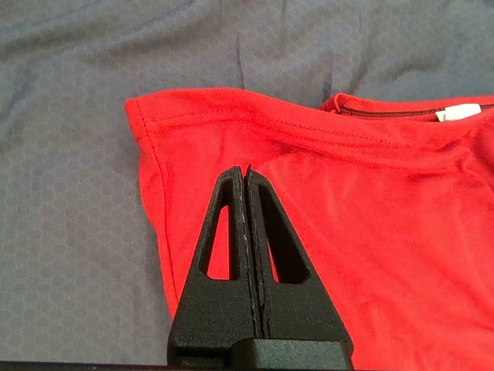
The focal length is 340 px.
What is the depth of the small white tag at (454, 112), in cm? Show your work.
Physical size ≈ 3.0 cm
Edges: (437, 116), (480, 108)
Size in pixels = √((480 − 437)² + (116 − 108)²) = 44 px
Distance = focal length × physical size ÷ size in pixels = 340 × 3.0 ÷ 44 = 23.2 cm
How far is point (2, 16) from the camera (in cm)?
20.3
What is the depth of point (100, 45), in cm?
21.0
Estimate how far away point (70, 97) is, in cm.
20.3
